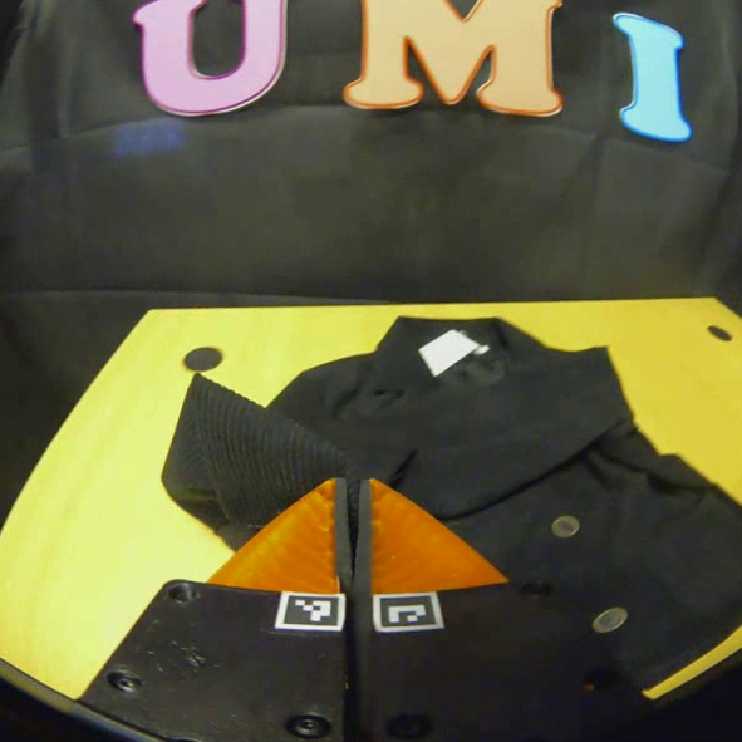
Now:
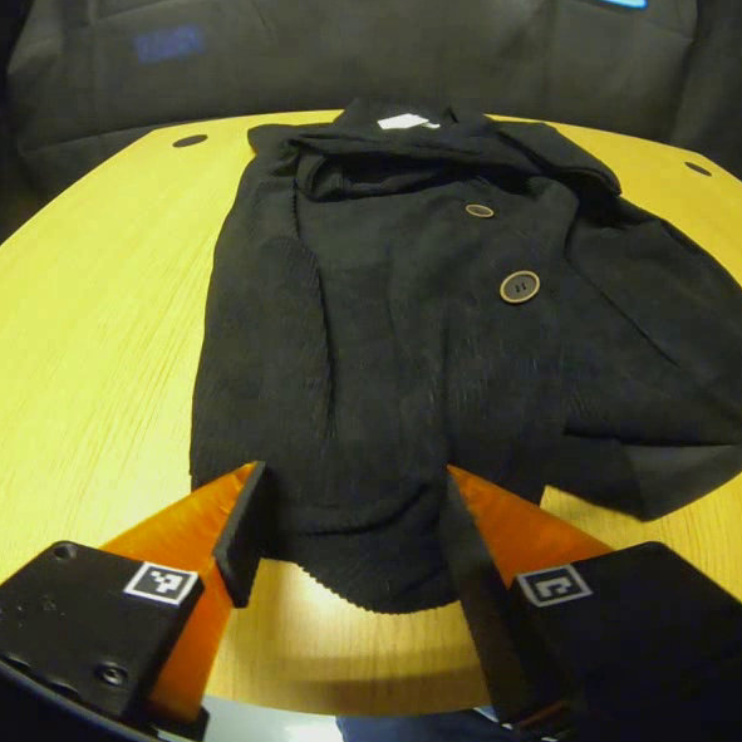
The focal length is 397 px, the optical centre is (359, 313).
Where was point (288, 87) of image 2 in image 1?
[298, 262]
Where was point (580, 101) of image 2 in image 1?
[612, 267]
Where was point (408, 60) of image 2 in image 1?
[439, 233]
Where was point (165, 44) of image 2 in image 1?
[153, 185]
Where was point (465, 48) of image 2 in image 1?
[501, 216]
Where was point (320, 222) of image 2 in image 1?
hidden
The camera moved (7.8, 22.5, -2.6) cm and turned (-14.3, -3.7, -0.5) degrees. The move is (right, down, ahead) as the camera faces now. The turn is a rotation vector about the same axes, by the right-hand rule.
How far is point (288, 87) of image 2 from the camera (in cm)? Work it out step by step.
Same point in image 1: (298, 262)
Lens distortion: too large to triangulate
Depth by eye ~ 61.8 cm
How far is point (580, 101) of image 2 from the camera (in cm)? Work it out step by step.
Same point in image 1: (612, 267)
Lens distortion: too large to triangulate
Depth by eye ~ 56.7 cm
